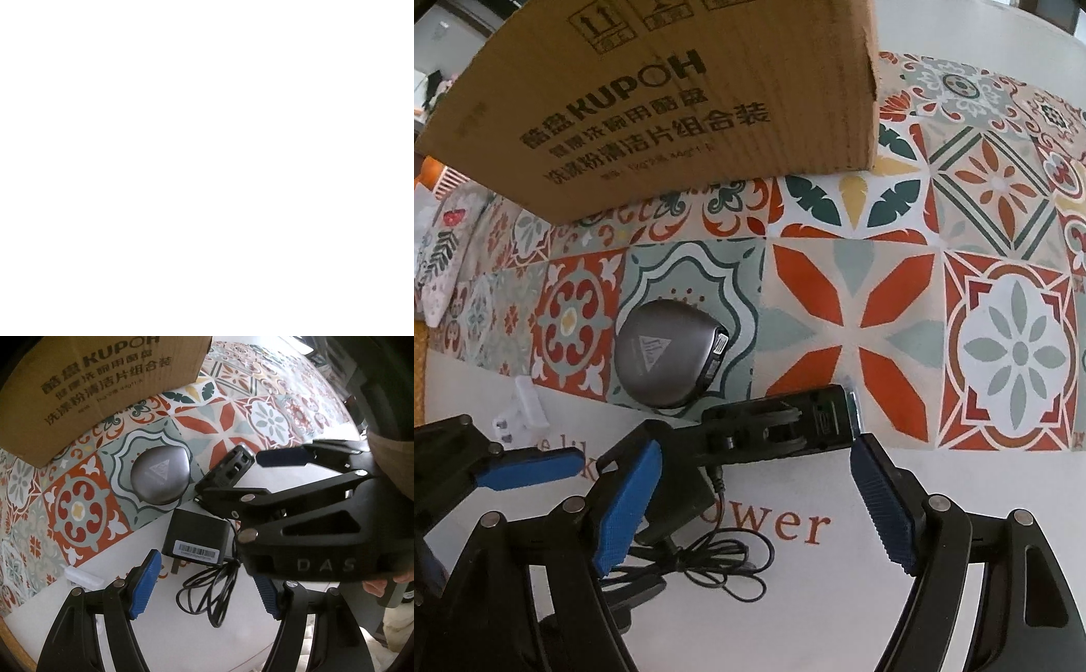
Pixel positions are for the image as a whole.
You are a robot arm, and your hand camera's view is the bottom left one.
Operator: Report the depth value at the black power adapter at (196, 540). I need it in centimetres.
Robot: 13.1 cm
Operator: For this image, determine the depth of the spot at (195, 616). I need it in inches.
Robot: 6.2 in
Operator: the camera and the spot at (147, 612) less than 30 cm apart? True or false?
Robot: true
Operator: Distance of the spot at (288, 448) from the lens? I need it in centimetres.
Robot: 12.4 cm
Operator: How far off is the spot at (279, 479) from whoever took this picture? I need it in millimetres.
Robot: 193 mm
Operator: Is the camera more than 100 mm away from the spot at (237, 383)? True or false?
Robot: true
